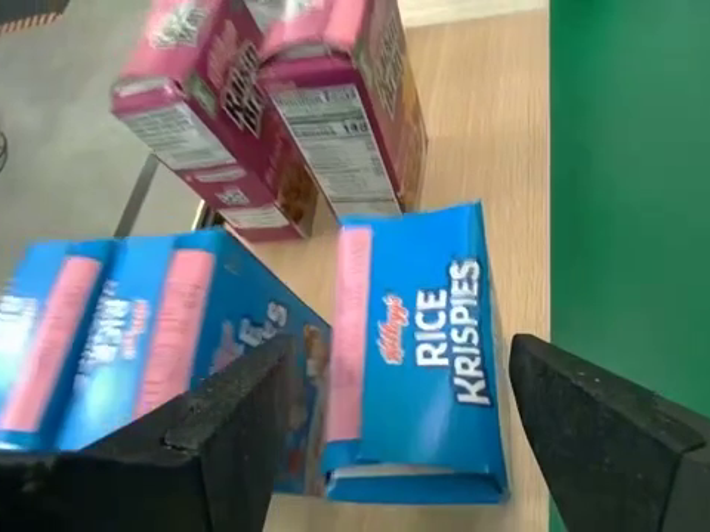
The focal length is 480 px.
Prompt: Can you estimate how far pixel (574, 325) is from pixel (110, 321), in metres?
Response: 0.327m

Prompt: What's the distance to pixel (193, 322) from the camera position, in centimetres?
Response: 13.2cm

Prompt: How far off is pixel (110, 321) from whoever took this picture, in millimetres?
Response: 135mm

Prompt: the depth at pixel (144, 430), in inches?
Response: 2.5in

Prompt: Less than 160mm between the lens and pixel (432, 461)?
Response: yes

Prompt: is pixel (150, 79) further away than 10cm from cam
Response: yes

